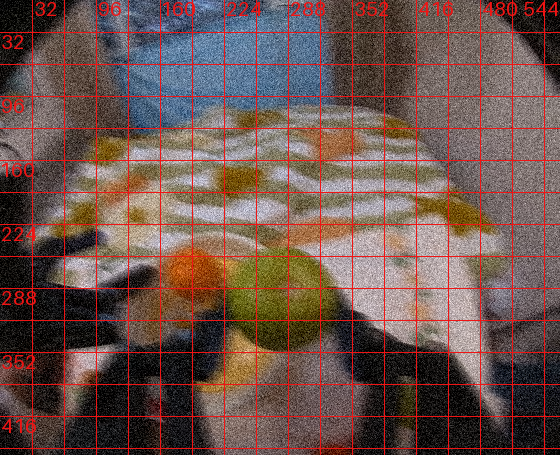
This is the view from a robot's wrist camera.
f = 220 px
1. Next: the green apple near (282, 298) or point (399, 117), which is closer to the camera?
The green apple near (282, 298)
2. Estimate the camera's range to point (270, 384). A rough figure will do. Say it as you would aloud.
Six inches
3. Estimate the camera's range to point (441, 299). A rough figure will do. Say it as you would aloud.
Eight inches
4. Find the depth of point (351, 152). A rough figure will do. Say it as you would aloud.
Twenty-six inches
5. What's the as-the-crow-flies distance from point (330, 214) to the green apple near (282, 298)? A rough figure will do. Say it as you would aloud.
Eighteen inches
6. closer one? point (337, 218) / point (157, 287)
Point (157, 287)
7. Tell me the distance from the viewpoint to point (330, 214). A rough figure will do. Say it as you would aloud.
Twenty inches
